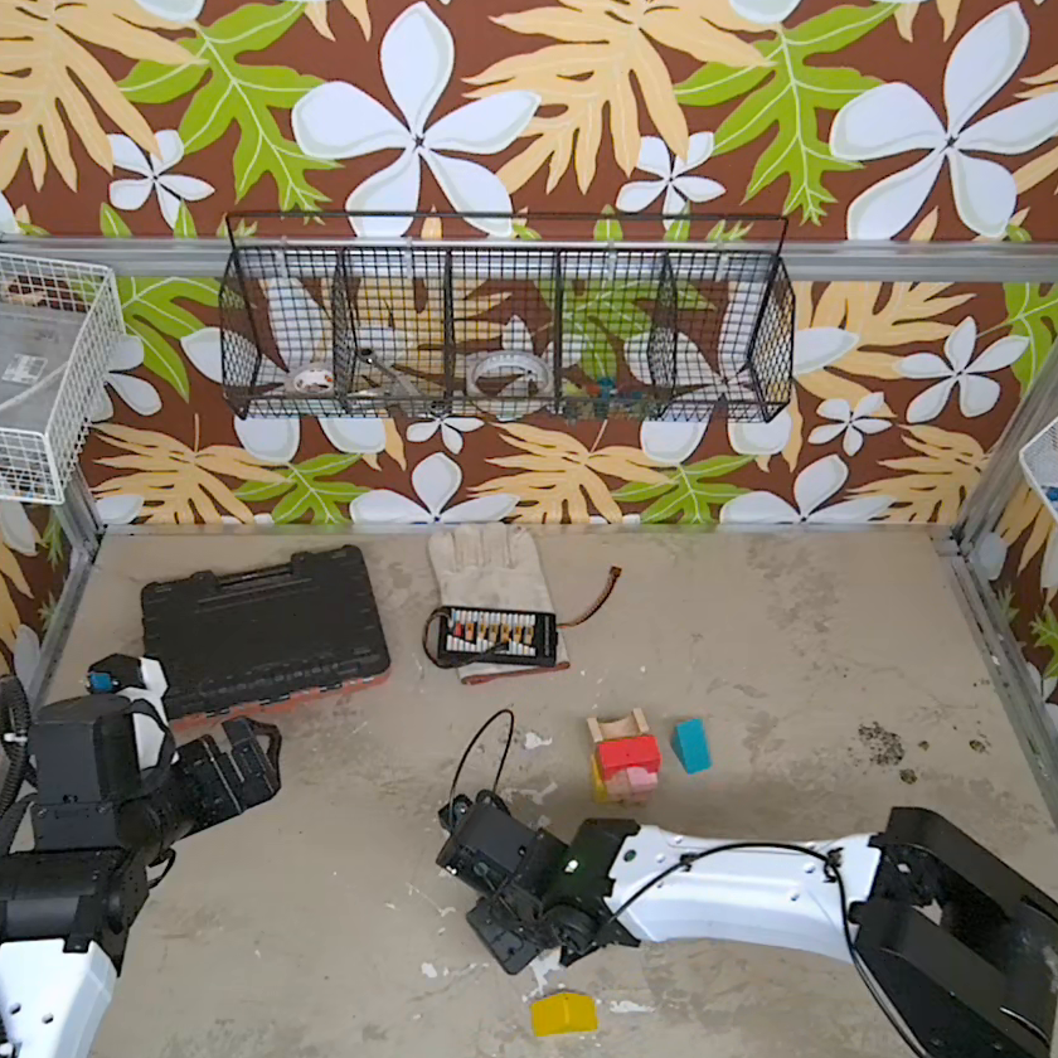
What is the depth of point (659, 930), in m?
0.607
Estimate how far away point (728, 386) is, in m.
1.106
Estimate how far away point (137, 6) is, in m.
0.782
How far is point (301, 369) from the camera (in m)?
0.991
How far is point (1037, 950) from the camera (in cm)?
49.1
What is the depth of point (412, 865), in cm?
93.5
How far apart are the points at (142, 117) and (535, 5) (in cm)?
37.0
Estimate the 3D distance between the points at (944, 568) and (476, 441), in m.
0.634
